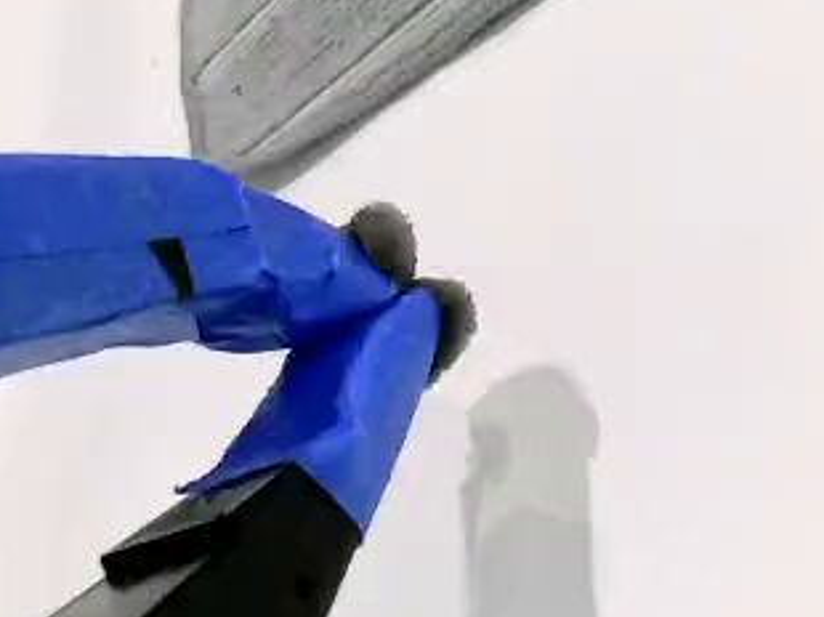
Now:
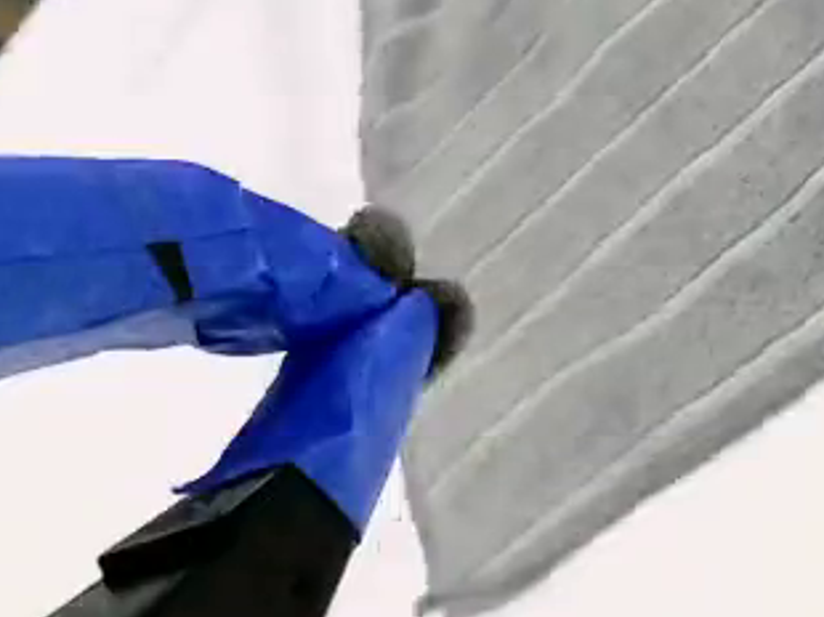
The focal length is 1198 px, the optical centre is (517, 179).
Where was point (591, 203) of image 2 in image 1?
out of view
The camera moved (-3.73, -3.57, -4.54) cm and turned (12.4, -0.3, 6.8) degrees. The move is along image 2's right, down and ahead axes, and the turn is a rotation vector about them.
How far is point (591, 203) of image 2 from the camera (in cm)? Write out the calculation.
In image 1: out of view, so can't triangulate
Estimated depth ≈ 26.4 cm
